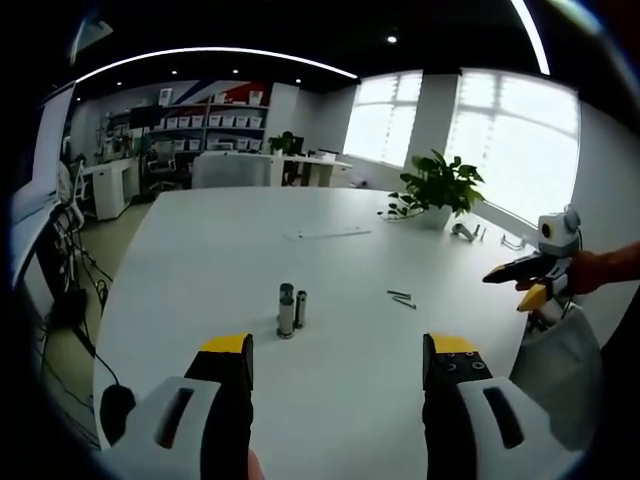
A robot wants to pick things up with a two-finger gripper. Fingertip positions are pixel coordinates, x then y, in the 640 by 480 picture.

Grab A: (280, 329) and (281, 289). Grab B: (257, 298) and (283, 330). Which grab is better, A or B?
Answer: A

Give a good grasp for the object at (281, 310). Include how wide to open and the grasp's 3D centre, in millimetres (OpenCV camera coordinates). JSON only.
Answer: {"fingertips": [[273, 293], [296, 325]], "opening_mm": 69, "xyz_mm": [-71, 90, 279]}

